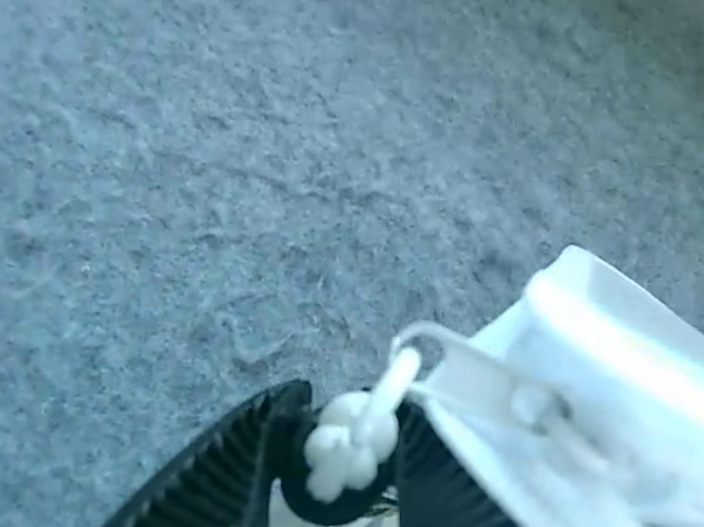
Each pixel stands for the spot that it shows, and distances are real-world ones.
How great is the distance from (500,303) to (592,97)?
0.507ft

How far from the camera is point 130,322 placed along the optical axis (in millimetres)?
198

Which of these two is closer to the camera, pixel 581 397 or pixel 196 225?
pixel 581 397

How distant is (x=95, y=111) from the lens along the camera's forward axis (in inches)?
9.11

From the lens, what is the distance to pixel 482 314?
0.788 ft

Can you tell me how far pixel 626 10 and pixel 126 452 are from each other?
37.9cm

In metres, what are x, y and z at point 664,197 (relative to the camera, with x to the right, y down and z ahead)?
(0.160, -0.034, 0.312)

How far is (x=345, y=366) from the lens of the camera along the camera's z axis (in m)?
0.212

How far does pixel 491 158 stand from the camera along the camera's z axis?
28.6 centimetres

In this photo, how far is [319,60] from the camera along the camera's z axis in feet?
0.923

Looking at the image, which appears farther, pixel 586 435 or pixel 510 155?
pixel 510 155

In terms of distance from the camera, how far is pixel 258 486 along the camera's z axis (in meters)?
0.098

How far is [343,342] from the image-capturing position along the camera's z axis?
21.6 centimetres

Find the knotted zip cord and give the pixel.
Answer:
(345, 453)

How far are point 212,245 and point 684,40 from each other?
339 millimetres

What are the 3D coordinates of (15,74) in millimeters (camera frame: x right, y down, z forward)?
(-120, -67, 228)

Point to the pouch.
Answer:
[630,351]

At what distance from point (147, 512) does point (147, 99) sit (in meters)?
0.190

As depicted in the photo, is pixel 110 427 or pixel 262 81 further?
pixel 262 81
